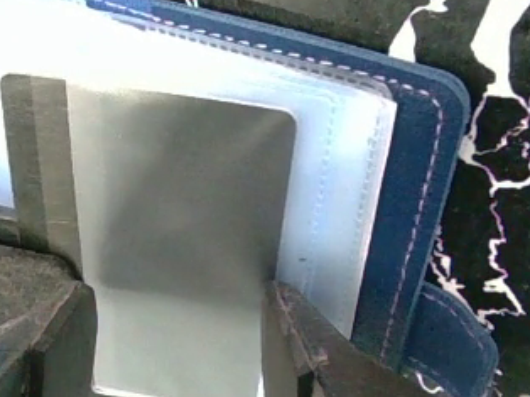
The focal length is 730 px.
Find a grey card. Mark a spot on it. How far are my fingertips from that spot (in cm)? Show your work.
Where the fingertips would meet: pixel (173, 299), depth ≈ 14.9 cm
Grey card: pixel (178, 183), depth ≈ 14.5 cm
Forward = object depth − fingertip depth = 14.5 − 14.9 = -0.4 cm
Right of the fingertips ≈ 0.1 cm
Down from the fingertips ≈ -2.3 cm
Total distance = √(forward² + right² + down²) = √((-0.4)² + 0.1² + (-2.3)²) = 2.3 cm
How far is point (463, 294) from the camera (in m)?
0.133
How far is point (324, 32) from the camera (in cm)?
12.2
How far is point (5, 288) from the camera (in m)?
0.148
